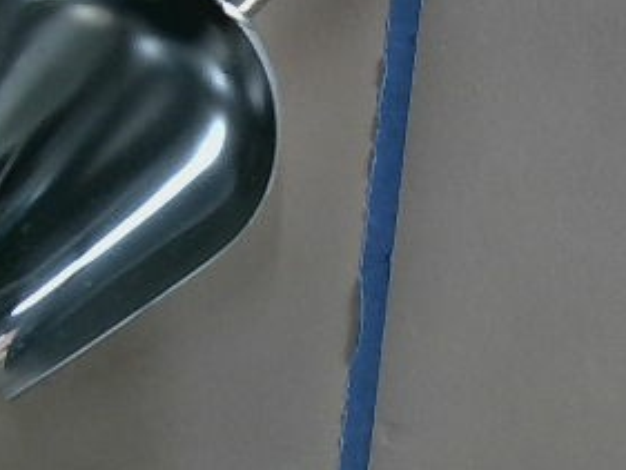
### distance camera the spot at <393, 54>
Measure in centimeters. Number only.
32.6

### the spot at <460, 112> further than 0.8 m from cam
Nope

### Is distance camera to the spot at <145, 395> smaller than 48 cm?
Yep

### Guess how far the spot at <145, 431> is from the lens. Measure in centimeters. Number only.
34.7

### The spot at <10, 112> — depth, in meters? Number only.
0.305

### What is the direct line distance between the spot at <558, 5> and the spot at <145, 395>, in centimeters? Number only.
18.4

